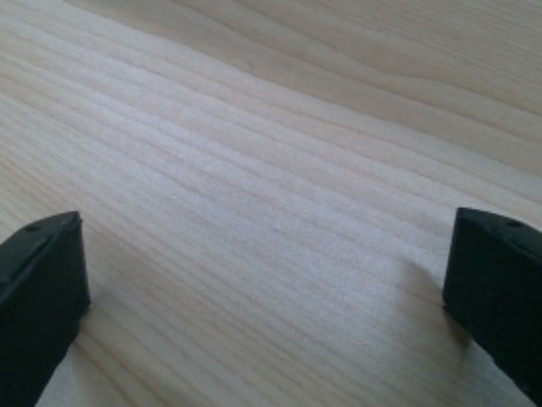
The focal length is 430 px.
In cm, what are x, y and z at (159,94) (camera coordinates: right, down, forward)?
(-3.4, -3.3, 12.7)

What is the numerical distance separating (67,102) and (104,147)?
0.021 meters

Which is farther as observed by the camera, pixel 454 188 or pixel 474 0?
pixel 474 0

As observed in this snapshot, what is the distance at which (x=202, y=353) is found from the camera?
94 millimetres

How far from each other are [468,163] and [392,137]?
0.071 feet

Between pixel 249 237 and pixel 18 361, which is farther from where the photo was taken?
pixel 249 237

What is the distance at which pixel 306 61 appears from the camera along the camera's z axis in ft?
0.451

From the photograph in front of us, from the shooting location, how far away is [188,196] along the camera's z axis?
0.365 feet

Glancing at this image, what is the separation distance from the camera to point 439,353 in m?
0.099

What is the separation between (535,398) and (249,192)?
72mm

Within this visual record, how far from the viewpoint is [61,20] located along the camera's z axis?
138mm

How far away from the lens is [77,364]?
3.52 inches

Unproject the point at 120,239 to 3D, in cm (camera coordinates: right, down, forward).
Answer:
(-3.8, 0.9, 10.4)

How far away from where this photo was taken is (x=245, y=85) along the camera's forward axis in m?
0.131

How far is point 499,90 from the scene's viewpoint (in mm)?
138

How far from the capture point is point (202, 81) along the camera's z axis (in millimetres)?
130

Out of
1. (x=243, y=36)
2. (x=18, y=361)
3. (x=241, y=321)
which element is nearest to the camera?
(x=18, y=361)

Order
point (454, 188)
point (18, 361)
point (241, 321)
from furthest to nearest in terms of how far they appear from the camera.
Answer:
point (454, 188) → point (241, 321) → point (18, 361)

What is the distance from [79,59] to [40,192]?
49mm

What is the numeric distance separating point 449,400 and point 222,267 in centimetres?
5.7

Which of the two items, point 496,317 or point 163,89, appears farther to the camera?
point 163,89

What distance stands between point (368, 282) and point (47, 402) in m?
0.077

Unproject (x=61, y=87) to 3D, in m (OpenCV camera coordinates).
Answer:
(-0.065, -0.036, 0.125)
